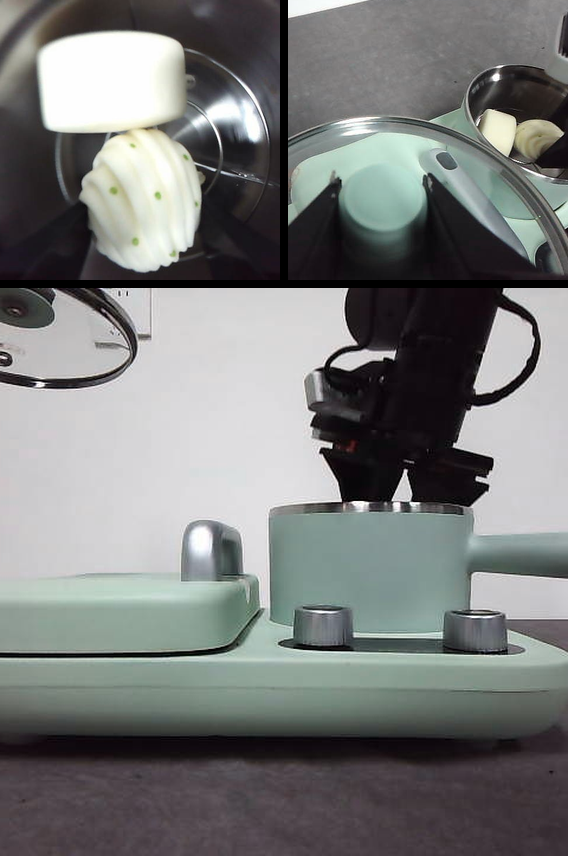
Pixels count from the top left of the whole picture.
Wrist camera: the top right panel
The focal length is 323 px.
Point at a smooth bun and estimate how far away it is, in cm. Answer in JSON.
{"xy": [497, 130], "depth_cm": 35.2}
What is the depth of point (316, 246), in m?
0.08
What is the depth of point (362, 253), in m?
0.10
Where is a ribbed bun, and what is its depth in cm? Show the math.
Position in the image: (534, 137)
Edge pixels: (518, 152), (548, 121)
Size in the image = sqrt((548 - 518)^2 + (152 - 121)^2) = 43 px
Actual size ≈ 4.8 cm
Distance = focal length * actual size / size in the image = 323 * 4.8 / 43 = 36.1 cm
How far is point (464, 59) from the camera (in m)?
0.61
